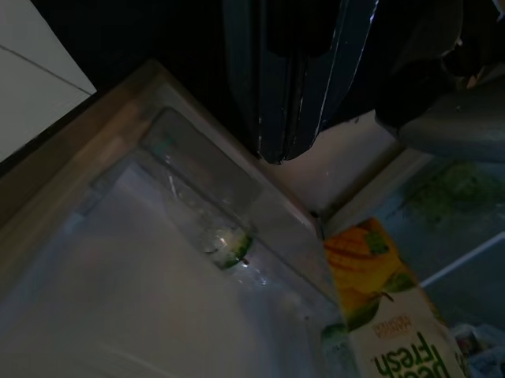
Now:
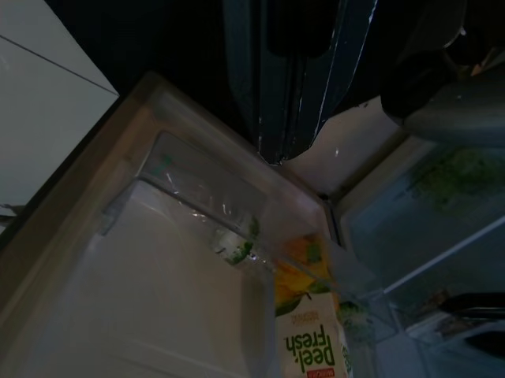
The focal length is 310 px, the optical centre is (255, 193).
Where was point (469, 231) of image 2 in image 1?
[464, 250]
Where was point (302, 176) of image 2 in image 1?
[292, 193]
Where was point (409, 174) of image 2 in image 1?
[401, 192]
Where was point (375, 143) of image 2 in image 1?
[367, 160]
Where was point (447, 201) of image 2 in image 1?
[440, 220]
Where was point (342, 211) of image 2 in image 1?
[333, 229]
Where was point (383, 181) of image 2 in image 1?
[375, 199]
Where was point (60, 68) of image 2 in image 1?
[44, 73]
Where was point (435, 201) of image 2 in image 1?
[428, 219]
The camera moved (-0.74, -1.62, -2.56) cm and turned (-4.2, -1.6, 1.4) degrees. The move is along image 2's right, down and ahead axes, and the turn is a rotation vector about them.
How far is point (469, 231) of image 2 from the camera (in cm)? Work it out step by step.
Match in image 1: (464, 250)
Lens distortion: small
Corrected for the turn = (464, 250) rotated by (4.2, 1.6, -1.4) degrees = (476, 222)
Parallax in y = 222 - 231 = -9 px, too small to triangulate
Depth by eye ~ 51.9 cm
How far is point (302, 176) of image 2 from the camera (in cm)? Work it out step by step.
Match in image 1: (292, 193)
Lens distortion: small
Corrected for the turn = (292, 193) rotated by (4.2, 1.6, -1.4) degrees = (301, 169)
Parallax in y = 169 - 176 = -7 px, too small to triangulate
Depth by eye ~ 76.7 cm
